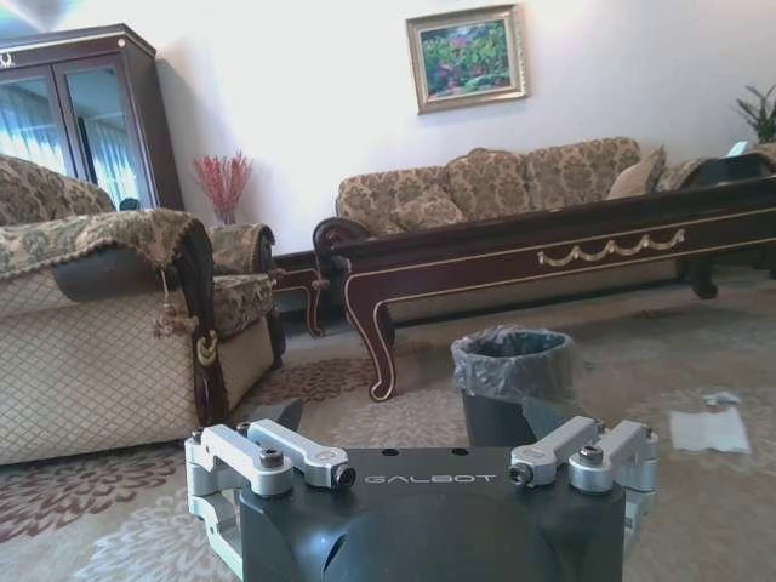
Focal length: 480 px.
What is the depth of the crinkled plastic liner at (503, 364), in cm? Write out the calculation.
Real size ≈ 23.3 cm
Edge pixels: (455, 364), (581, 364)
Apparent size = 581 − 455 = 126 px
Depth = focal length × real size ÷ apparent size = 480 × 23.3 ÷ 126 = 88.8 cm
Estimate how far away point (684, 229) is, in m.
1.453
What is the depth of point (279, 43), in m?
3.337
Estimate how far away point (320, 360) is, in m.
2.168
